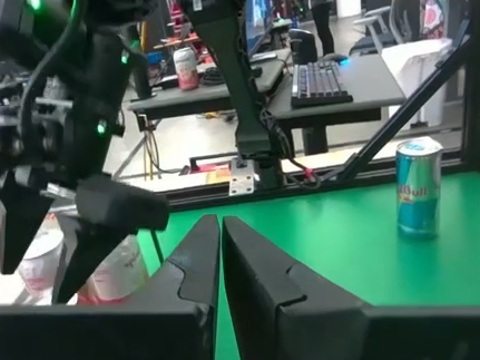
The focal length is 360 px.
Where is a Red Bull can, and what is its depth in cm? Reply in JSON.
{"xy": [420, 151], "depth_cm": 46.8}
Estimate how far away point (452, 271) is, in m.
0.44
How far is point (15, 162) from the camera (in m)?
0.23
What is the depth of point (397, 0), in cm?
332.8
